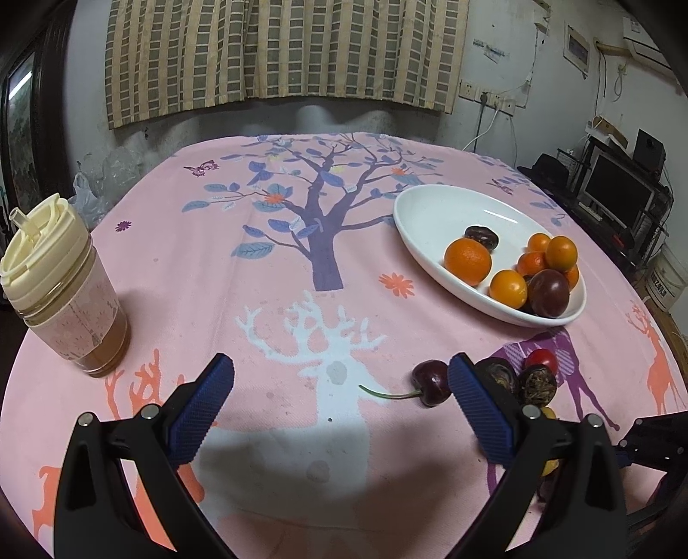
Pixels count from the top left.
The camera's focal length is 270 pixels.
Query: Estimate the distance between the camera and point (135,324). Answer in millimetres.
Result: Depth: 170 mm.
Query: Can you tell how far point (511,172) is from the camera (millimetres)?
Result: Somewhere near 566 mm.
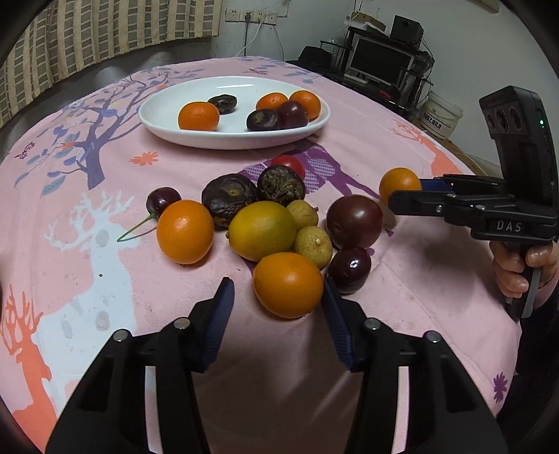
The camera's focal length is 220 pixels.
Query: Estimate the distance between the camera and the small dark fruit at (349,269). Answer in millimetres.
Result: Depth: 116 mm.
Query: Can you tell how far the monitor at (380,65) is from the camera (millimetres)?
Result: Somewhere near 992 mm.
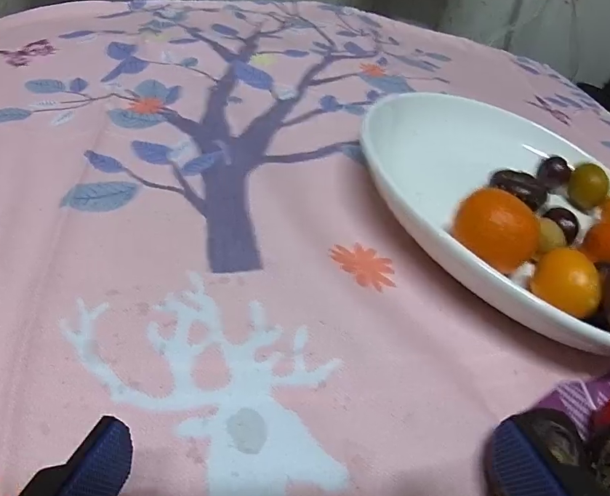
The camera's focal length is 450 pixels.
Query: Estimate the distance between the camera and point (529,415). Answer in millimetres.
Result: Depth: 145 mm.
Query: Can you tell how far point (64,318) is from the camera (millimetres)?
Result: Somewhere near 160 mm.
